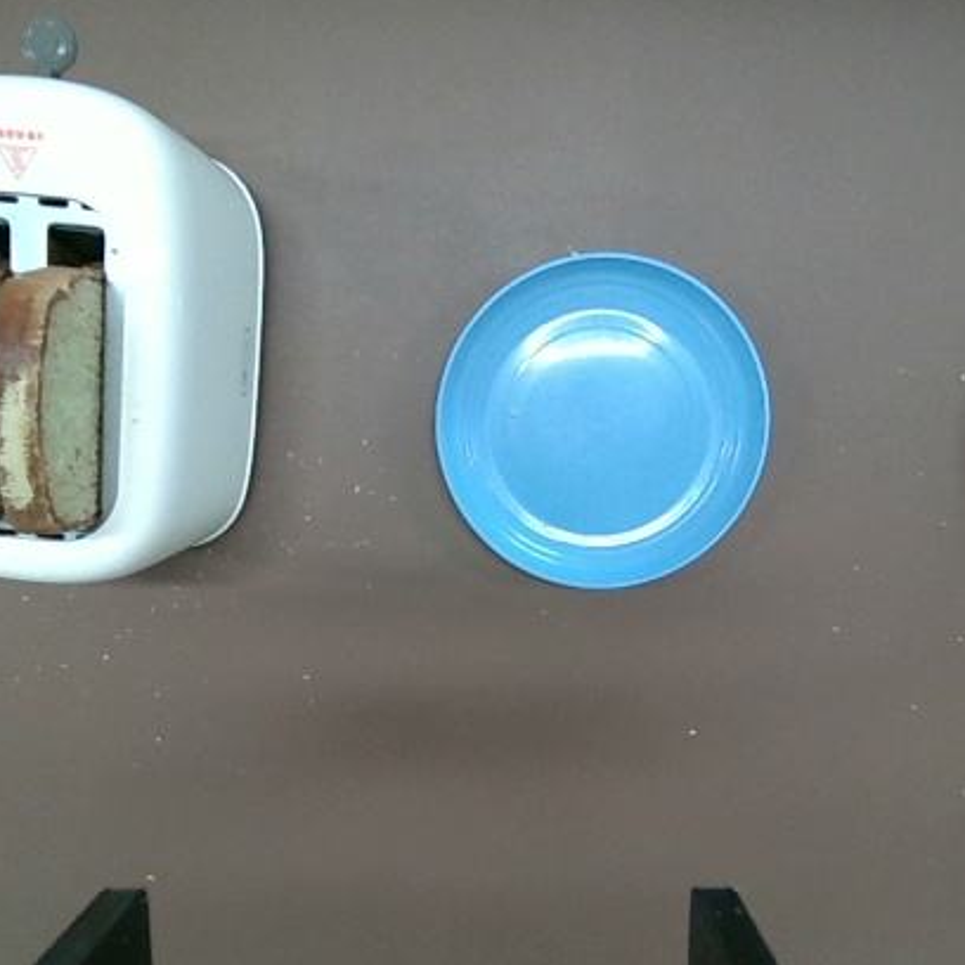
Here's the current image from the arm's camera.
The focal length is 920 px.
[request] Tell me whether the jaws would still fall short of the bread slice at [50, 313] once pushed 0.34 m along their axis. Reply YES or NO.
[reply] NO
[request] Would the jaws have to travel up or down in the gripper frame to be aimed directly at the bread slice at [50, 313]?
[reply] Go up.
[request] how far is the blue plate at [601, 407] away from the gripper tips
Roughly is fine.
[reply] Approximately 43 cm.
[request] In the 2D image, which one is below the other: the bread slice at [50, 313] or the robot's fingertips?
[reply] In the 2D image, the robot's fingertips are below the bread slice at [50, 313].
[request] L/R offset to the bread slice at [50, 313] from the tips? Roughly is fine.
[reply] About 15 cm left, I think.
